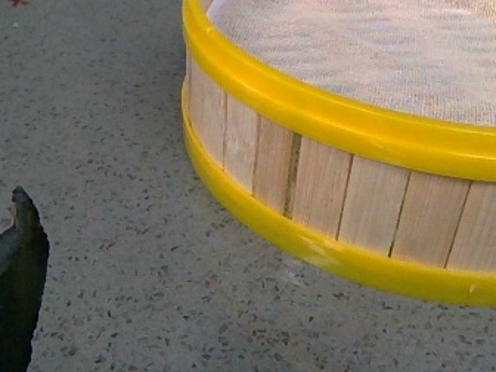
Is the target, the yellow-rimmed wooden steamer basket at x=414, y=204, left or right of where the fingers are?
right
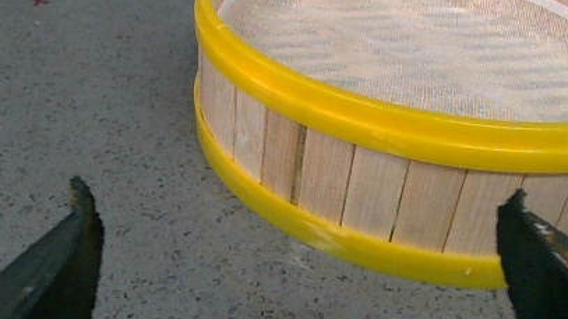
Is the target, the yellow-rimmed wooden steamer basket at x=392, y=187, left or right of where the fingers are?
right
